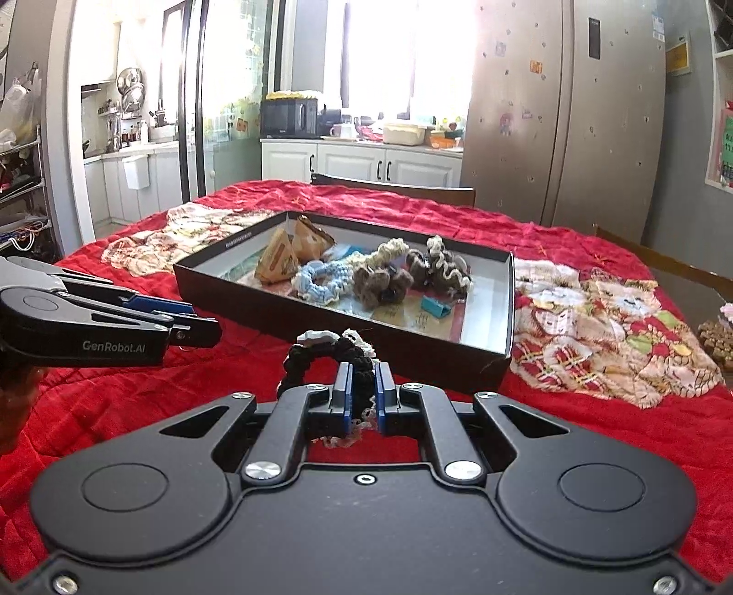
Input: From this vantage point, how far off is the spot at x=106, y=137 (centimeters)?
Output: Approximately 287.2 cm.
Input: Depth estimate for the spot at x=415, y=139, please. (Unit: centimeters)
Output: Its depth is about 185.8 cm.
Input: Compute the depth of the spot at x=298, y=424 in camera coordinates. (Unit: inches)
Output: Roughly 2.9 in.
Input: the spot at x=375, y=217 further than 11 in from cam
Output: Yep.
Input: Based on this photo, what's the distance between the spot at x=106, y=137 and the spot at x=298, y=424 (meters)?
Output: The distance is about 4.505 m.
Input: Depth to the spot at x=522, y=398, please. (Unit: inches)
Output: Maybe 8.9 in.
